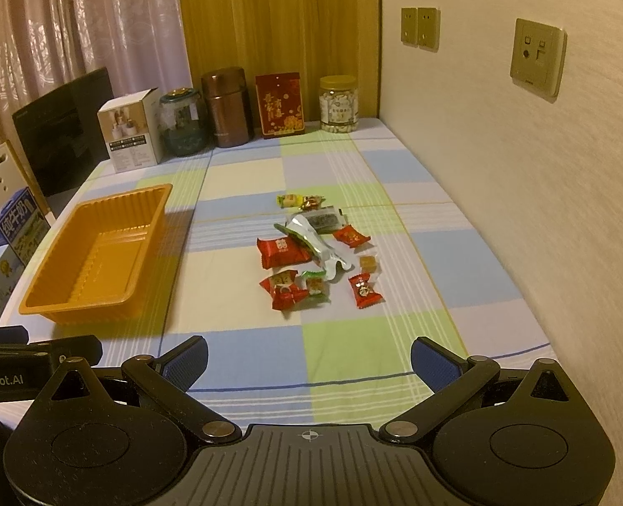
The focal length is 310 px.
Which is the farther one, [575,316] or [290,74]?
[290,74]

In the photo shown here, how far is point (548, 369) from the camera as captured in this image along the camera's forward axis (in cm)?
6.8

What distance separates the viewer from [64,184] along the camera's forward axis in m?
0.856

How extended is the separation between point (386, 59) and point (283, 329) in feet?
2.391

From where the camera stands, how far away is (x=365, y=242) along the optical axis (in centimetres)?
43.0

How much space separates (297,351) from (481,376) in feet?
0.874

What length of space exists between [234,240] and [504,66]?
1.539ft

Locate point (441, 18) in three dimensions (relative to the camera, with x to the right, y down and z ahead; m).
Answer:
(0.230, -0.418, 0.400)

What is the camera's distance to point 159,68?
1.307 metres

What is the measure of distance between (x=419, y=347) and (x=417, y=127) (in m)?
0.619

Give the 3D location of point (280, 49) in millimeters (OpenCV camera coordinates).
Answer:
(-80, -526, 678)

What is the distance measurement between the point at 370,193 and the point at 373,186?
2.3cm

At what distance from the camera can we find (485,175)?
41.4 centimetres

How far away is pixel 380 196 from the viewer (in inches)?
21.08

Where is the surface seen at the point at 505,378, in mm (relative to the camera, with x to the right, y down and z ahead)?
(58, 37, 75)

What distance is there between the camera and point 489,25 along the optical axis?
0.293m

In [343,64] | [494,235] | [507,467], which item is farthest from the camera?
[343,64]

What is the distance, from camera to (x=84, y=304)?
29.6cm

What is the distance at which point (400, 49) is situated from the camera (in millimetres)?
601

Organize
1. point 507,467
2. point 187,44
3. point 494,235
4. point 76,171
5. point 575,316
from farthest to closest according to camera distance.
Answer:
point 76,171
point 187,44
point 494,235
point 575,316
point 507,467

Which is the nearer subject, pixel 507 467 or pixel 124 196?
pixel 507 467

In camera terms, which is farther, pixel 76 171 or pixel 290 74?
pixel 76 171

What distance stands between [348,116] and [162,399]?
30.60 inches
